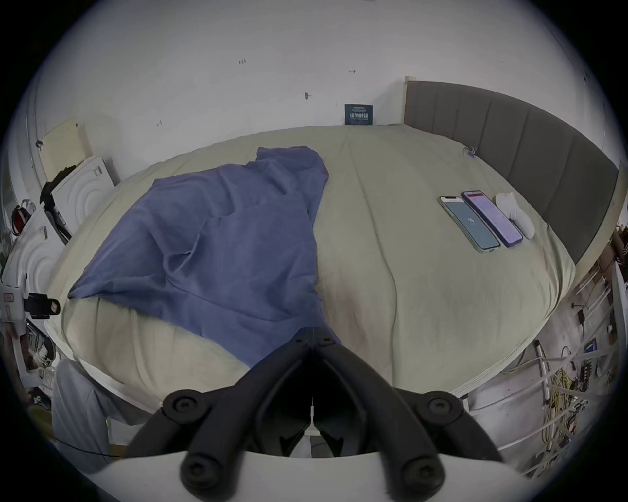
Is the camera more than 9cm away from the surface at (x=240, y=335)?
yes
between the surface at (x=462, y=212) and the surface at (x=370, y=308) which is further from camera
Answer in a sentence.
It would be the surface at (x=462, y=212).
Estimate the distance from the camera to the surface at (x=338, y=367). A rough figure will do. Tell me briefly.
Looks like 7cm.
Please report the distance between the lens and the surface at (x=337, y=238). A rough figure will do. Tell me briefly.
Roughly 25cm.
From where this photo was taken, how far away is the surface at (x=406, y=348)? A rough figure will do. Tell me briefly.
Roughly 14cm.
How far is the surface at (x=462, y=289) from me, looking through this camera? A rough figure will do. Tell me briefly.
Close to 18cm.
